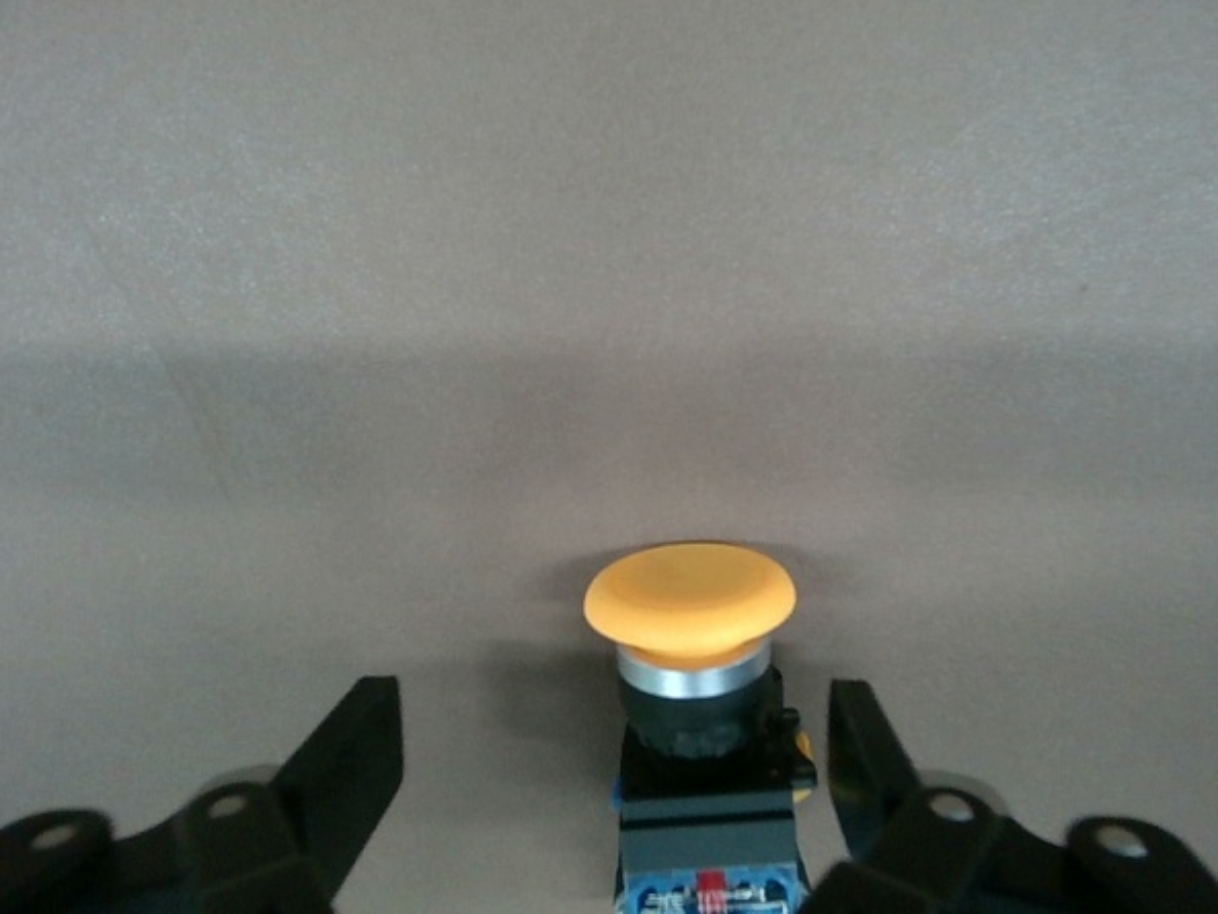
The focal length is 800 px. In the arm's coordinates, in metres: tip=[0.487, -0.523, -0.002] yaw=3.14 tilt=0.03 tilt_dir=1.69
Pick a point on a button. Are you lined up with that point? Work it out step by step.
Button: at (695, 699)
Spot straight below the gripper: (613, 730)
Error right in the image: about 0.016 m
Error up in the image: about 0.017 m
Image right, in the arm's axes = (cos(yaw), sin(yaw)) = (cos(3.14), sin(3.14)) = (-1.000, 0.002)
Image up, in the arm's axes = (-sin(yaw), cos(yaw)) = (-0.002, -1.000)
Move = error right * image right + error up * image up = 0.016 * (-1.000, 0.002) + 0.017 * (-0.002, -1.000) = (-0.016, -0.017) m
Goal = tip + move = (0.487, -0.523) + (-0.016, -0.017) = (0.471, -0.540) m
Length of the move = sqrt((-0.016)^2 + (-0.017)^2) = 0.023 m
Lined up (within 0.02 m)? 0.023 >= 0.02, so no
